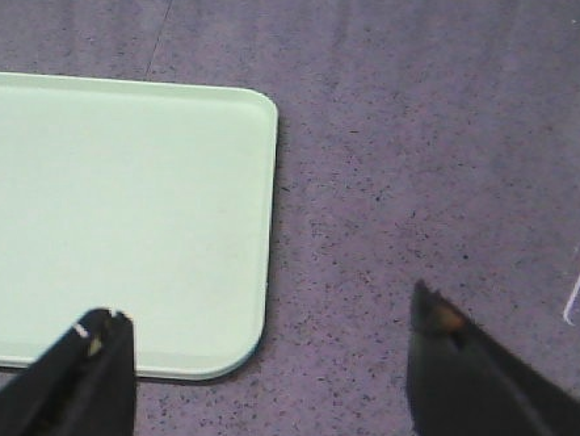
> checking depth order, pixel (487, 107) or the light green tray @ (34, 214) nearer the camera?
The light green tray @ (34, 214).
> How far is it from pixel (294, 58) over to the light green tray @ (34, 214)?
Roughly 28.0cm.
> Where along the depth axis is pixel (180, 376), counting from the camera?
Roughly 33.3cm.
